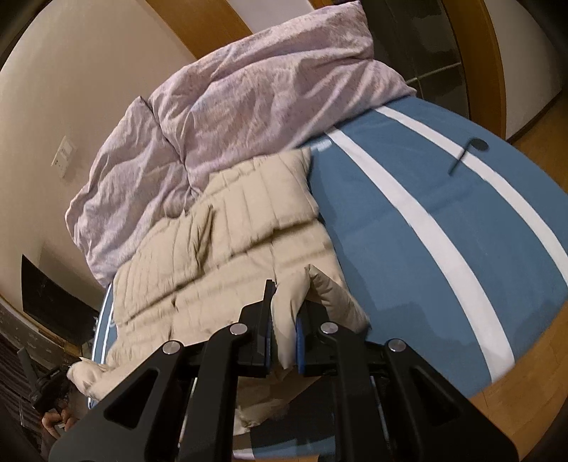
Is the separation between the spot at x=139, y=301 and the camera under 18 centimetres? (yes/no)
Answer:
No
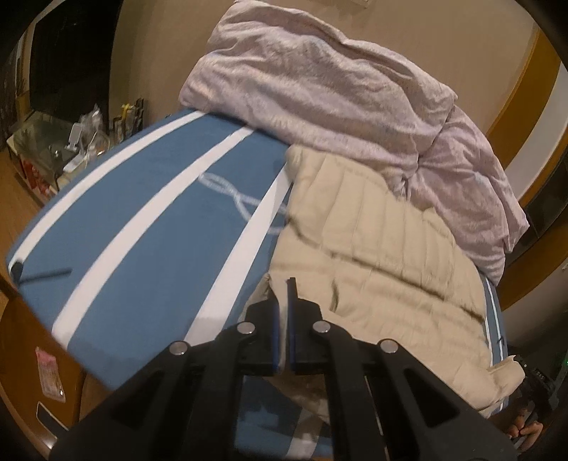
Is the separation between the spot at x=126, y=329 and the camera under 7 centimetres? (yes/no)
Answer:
No
